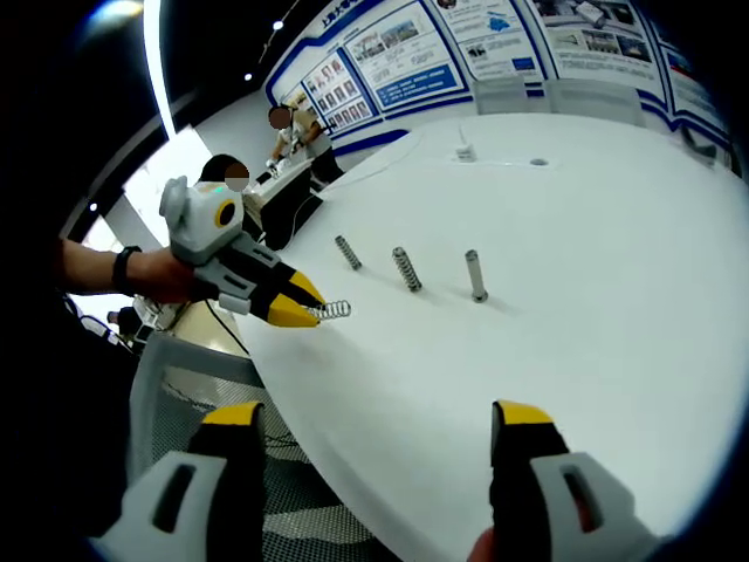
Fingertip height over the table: 7.8 cm
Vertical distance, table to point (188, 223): 20.4 cm
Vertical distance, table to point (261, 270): 11.6 cm
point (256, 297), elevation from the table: 11.3 cm
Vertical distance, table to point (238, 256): 14.1 cm
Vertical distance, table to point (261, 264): 12.0 cm
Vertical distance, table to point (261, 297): 10.9 cm
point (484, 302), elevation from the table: 0.0 cm
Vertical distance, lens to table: 19.9 cm
